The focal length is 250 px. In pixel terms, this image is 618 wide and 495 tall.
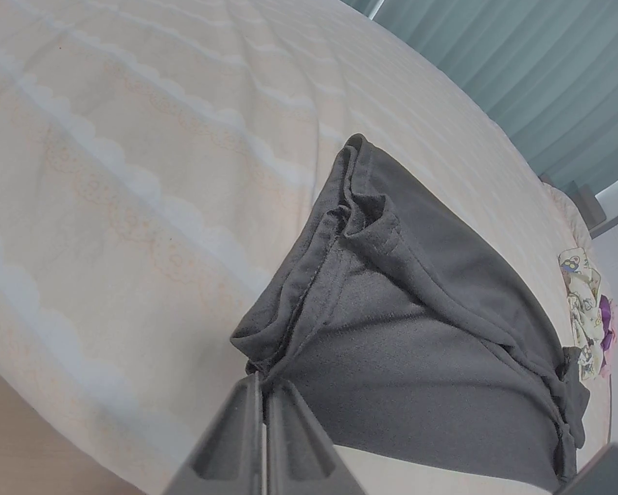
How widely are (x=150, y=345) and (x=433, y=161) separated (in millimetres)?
344

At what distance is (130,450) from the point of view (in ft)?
0.210

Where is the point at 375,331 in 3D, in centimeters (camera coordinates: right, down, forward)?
(3.8, 4.7, 14.0)

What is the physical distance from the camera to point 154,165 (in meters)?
0.117

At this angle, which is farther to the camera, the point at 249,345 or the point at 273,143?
the point at 273,143

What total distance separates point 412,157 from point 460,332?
0.620 feet

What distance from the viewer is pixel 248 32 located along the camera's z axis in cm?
25.2

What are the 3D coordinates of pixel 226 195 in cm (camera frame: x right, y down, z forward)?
(-4.4, -2.9, 13.1)

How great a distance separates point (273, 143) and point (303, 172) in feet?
0.099

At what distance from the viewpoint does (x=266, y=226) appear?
0.135 meters

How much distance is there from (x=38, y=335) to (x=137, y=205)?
0.074 m

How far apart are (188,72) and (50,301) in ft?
0.639

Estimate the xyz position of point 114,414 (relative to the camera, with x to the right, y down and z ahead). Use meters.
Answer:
(-0.071, 0.065, 0.067)

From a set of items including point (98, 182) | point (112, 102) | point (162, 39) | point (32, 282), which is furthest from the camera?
point (162, 39)

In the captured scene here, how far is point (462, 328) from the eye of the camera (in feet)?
0.614

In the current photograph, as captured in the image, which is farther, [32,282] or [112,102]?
[112,102]

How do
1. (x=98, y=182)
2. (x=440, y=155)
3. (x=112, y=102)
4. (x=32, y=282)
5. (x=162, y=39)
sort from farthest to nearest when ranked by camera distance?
(x=440, y=155) > (x=162, y=39) > (x=112, y=102) > (x=98, y=182) > (x=32, y=282)

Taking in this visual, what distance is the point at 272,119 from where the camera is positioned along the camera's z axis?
0.183 meters

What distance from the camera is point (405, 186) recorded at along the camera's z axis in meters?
0.214

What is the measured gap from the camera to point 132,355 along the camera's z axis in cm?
7.8

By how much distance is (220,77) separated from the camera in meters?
0.180

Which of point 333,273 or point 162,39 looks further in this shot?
point 162,39

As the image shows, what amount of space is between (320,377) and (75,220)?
0.138 m
